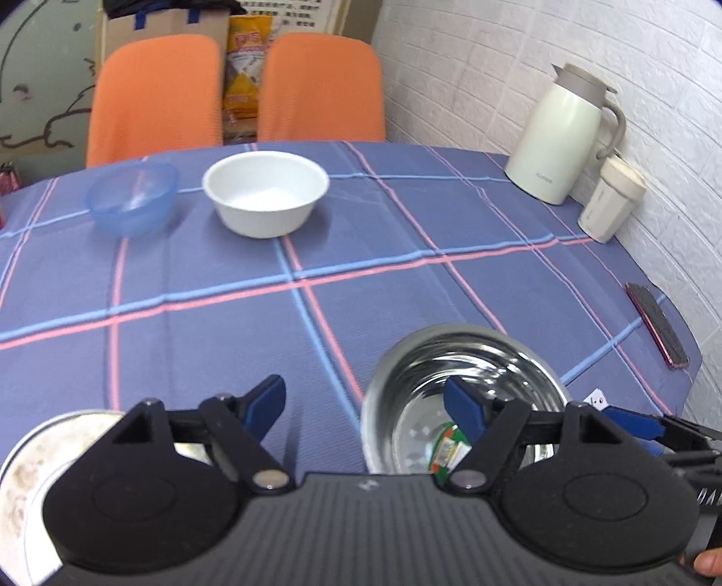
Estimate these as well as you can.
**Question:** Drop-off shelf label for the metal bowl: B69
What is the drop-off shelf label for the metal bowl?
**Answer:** The drop-off shelf label is B69.

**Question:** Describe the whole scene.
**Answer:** A table with a blue-purple checked covering holds several bowls, a pale plate, a cream jug and a smaller pale container. Two orange chairs stand behind it, and a white brick-patterned wall runs along the right. Black gripper parts with blue tips are in the foreground.

**Question:** hey which is further back, the point at 357,398 or the point at 654,209
**Answer:** the point at 654,209

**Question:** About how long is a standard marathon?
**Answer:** A standard marathon is about 42.2 kilometres long.

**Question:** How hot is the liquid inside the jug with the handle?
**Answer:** Can't tell from the photo.

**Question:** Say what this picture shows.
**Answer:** It shows a black gripper with blue tips over a checked table set with bowls, a plate and a jug.

**Question:** Need the closer of the checked purple tabletop seen at 217,324 and the smooth white bowl seen at 266,192 to the camera.
**Answer:** the checked purple tabletop

**Question:** Estimate the distance from the camera to the ribbed cup seen at 612,200. I need it in inches. A rough figure will do. Spell it out.
**Answer:** seventeen inches

